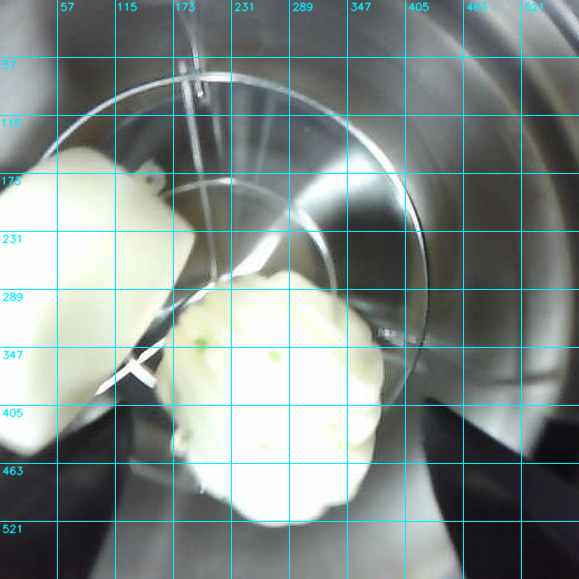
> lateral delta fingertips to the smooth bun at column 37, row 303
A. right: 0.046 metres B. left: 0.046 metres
B.
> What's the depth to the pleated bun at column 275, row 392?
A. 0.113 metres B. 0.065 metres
A.
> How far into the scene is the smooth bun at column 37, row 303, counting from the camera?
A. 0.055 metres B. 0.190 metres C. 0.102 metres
C.
